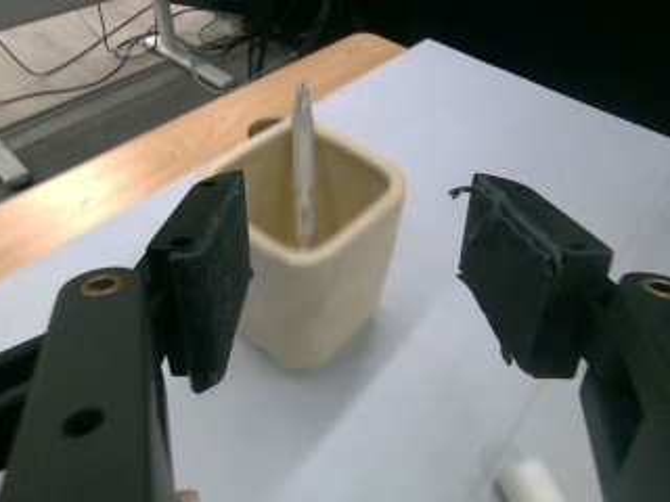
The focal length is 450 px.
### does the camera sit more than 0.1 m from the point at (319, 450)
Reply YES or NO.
YES

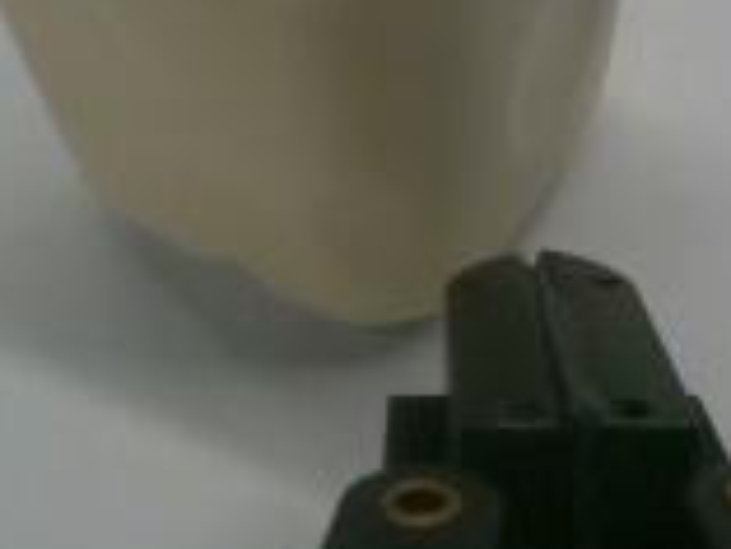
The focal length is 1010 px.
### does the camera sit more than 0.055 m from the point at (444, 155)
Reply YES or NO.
YES

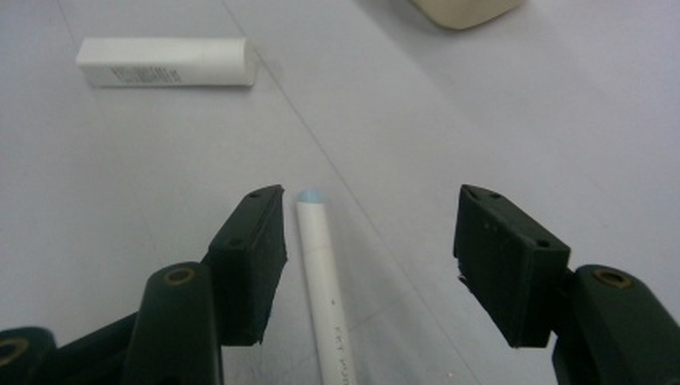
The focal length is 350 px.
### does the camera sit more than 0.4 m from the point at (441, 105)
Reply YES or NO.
NO

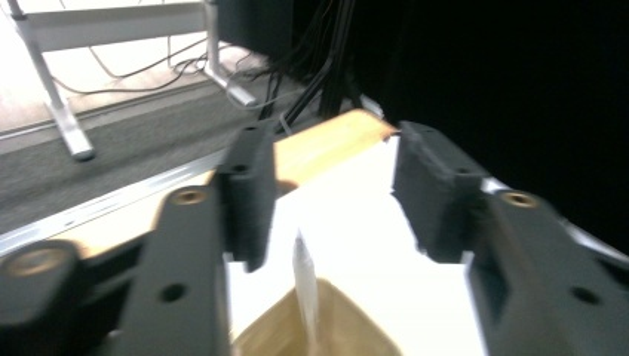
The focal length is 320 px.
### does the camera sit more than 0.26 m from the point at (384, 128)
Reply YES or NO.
YES

